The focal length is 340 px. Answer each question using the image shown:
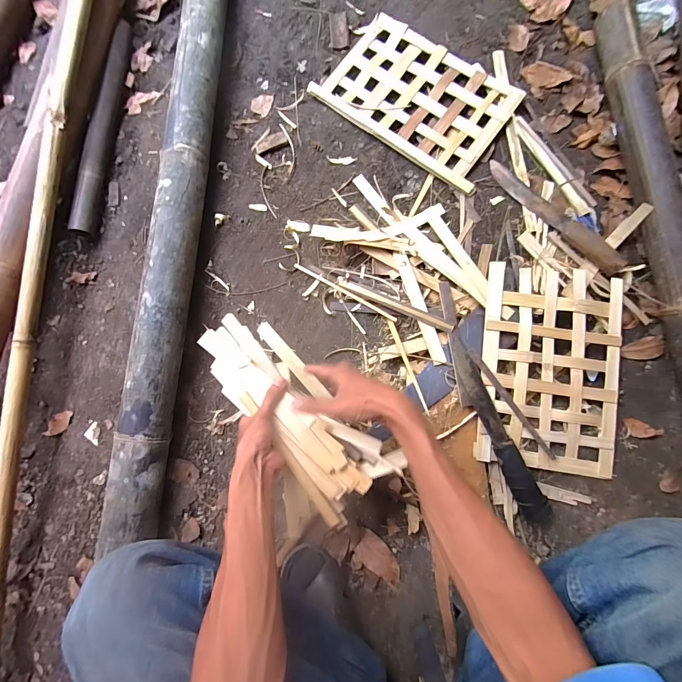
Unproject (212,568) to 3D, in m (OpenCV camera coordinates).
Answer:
(-0.137, 0.242, 0.364)

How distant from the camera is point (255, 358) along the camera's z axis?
0.529 metres

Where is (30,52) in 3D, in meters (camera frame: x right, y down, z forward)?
(-0.724, -0.673, 0.791)

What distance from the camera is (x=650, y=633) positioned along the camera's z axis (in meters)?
0.247

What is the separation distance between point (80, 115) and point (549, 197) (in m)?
0.965

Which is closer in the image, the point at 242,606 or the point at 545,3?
the point at 242,606

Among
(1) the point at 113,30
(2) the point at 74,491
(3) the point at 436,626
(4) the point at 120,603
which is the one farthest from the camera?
(1) the point at 113,30

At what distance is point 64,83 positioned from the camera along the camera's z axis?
65.2cm

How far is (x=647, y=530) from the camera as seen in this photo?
0.281 metres

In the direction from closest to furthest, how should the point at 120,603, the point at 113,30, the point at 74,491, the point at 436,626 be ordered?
the point at 120,603 < the point at 436,626 < the point at 74,491 < the point at 113,30

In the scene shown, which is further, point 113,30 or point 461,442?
point 113,30

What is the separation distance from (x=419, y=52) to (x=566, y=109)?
12.21 inches

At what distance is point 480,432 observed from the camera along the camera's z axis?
1.972ft

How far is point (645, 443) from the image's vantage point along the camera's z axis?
0.589 m

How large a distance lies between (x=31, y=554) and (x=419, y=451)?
2.571 ft

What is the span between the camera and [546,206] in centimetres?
64.3

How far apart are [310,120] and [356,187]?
17.6cm

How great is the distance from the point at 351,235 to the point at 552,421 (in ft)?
1.606

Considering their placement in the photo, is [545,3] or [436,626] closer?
[436,626]

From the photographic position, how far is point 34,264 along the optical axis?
0.641m

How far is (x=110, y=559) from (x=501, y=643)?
366 millimetres

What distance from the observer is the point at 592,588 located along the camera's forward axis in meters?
0.277

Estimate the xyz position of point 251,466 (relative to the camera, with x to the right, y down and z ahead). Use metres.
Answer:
(-0.115, 0.162, 0.440)
